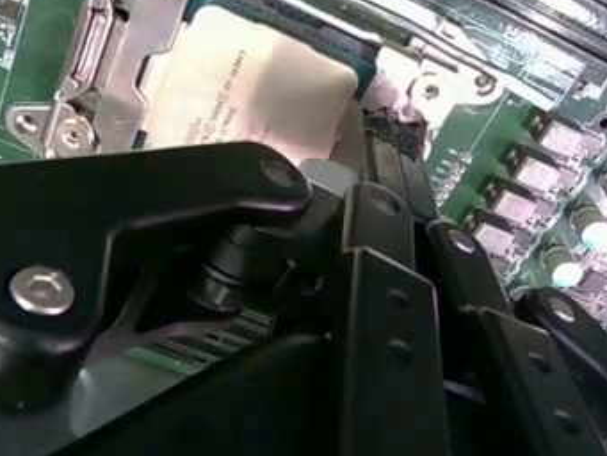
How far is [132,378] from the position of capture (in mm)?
216

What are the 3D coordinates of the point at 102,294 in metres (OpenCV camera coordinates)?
(-0.022, 0.007, 0.078)

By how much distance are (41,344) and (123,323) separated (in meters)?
0.031

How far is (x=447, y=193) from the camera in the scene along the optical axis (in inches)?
6.98

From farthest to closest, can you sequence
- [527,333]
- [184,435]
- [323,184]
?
1. [323,184]
2. [527,333]
3. [184,435]

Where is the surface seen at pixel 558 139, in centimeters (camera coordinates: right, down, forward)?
(5.9, -2.1, 16.2)

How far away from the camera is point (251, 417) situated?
7.7 cm

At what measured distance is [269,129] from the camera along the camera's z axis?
16.1 centimetres

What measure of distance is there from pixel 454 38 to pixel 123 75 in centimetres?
7.3

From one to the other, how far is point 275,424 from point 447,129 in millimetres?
107

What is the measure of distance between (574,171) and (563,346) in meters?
0.071

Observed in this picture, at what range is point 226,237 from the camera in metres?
0.107

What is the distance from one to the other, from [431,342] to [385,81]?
79 mm

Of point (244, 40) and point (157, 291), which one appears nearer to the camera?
point (157, 291)

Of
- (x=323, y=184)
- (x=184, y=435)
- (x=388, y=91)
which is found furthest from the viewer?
(x=388, y=91)

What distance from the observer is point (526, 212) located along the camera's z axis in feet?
0.566

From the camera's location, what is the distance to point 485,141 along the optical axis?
16.9cm

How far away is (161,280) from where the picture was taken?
0.108m

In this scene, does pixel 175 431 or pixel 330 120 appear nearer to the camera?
pixel 175 431

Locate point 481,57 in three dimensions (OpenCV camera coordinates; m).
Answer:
(0.040, -0.038, 0.156)

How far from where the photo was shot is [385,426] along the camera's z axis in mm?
73

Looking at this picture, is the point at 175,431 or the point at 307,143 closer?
the point at 175,431

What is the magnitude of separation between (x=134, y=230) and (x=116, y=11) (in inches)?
3.07
